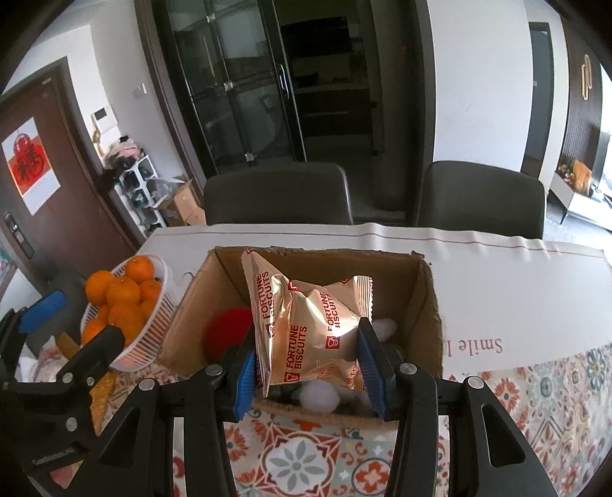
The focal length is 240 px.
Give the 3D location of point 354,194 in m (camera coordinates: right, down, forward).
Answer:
(0.365, -0.566, 1.845)

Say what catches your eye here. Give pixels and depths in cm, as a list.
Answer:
- table [497,275]: 33.5 cm

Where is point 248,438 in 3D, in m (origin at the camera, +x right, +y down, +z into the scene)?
(-0.079, 0.229, 0.237)

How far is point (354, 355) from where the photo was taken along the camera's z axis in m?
0.109

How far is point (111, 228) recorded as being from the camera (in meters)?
1.449

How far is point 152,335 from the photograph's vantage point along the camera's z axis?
12.14 inches

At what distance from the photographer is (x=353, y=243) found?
0.448 meters

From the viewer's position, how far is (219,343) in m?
0.232

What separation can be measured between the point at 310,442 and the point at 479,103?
1.405 meters

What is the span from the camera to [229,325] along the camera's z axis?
0.239 meters

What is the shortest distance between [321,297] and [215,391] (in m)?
0.064

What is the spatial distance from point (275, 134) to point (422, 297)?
136.4 centimetres

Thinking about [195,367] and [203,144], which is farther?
[203,144]

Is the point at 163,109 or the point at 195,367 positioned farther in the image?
the point at 163,109

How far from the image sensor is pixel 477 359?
25.2 centimetres

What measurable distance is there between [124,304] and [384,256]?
372mm

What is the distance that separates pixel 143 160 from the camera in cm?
128.6

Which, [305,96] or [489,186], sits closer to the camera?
[489,186]
